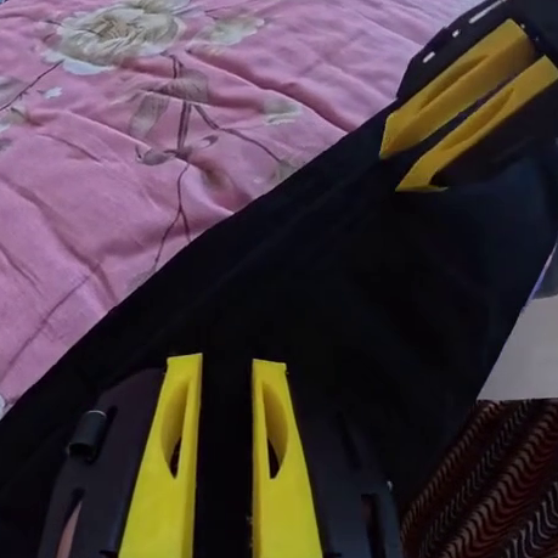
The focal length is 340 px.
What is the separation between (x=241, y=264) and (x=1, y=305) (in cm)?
16.0

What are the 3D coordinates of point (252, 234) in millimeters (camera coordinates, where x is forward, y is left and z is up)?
(198, 15, 26)

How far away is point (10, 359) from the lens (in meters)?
0.162

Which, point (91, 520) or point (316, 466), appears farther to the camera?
point (316, 466)

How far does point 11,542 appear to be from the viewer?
0.358 feet

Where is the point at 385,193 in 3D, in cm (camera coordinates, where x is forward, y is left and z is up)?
(21.1, -6.7, 5.4)

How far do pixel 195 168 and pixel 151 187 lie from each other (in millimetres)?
31

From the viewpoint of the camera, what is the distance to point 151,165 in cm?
22.0

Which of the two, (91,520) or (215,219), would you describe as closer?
(91,520)

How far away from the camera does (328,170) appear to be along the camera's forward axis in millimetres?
218

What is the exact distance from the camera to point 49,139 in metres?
0.240

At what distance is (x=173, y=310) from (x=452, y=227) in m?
0.175

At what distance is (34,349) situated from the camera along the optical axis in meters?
0.166

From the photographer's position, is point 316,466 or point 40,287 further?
point 40,287

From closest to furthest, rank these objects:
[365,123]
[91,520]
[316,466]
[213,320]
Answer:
[91,520] → [316,466] → [213,320] → [365,123]

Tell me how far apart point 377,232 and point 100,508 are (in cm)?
18.9

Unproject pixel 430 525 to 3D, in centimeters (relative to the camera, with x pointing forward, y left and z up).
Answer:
(40.7, -25.1, -35.7)

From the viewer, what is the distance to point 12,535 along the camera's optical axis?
4.39 inches

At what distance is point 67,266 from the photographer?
18.9cm

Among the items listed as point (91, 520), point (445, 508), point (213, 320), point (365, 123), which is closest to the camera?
point (91, 520)

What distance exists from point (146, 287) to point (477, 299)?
189mm

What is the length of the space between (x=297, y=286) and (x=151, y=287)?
0.081 meters

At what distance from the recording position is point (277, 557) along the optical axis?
0.052 metres
